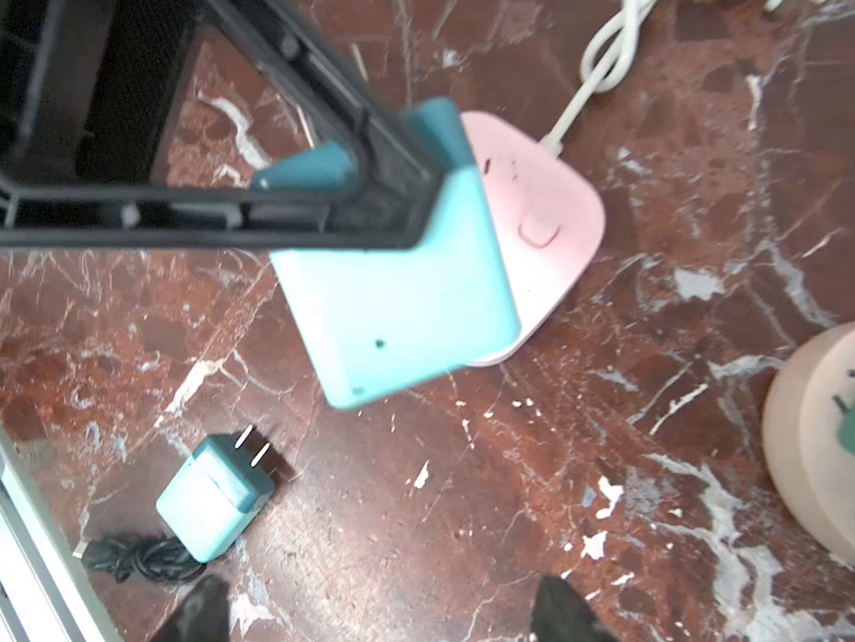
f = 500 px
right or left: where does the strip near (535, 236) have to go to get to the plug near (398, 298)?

left

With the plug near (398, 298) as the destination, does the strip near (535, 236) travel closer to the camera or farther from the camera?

closer

